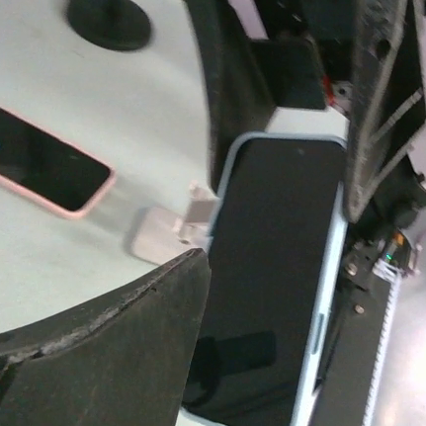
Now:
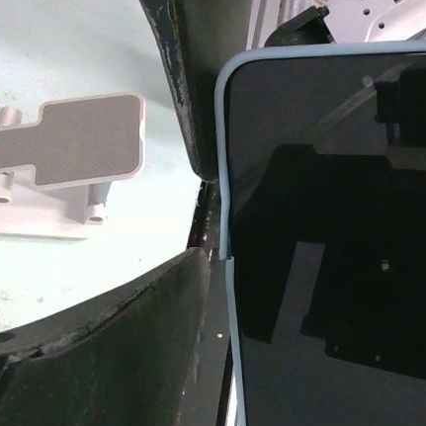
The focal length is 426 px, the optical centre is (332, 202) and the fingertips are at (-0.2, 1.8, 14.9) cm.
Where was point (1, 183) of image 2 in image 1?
[188, 231]
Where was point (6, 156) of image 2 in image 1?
[193, 216]
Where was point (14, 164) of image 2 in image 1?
[197, 221]
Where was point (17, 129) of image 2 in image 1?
[203, 200]
